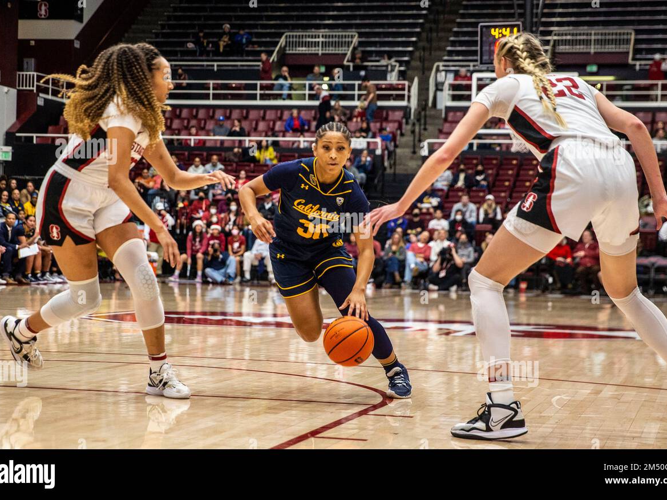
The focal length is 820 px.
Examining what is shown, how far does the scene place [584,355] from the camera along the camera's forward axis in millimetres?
6692

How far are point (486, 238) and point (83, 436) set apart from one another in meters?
12.7

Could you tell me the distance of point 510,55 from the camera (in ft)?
12.7

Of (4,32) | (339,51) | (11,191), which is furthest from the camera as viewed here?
(339,51)

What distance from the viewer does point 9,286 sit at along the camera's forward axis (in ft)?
44.3

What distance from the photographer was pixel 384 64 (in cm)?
2338

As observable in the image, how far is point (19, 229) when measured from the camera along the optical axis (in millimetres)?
14361

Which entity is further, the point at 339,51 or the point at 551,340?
the point at 339,51

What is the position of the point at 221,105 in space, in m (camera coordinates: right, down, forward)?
(-3.18, -4.12, 23.24)

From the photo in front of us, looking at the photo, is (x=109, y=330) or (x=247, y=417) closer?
(x=247, y=417)

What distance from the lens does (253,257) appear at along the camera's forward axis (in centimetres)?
1659

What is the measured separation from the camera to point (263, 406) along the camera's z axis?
14.0 ft

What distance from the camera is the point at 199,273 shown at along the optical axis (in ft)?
53.3

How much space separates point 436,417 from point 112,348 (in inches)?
128

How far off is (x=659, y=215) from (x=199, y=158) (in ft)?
55.3

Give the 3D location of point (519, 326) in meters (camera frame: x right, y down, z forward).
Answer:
(2.09, 0.86, 9.16)

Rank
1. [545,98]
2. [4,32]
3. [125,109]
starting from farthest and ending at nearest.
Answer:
[4,32] → [125,109] → [545,98]

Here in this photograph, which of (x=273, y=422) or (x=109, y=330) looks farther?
(x=109, y=330)

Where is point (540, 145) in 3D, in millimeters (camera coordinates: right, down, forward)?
(953, -483, 3749)

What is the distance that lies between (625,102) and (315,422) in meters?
19.0

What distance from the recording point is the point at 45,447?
3215 mm

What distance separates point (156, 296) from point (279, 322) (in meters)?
4.43
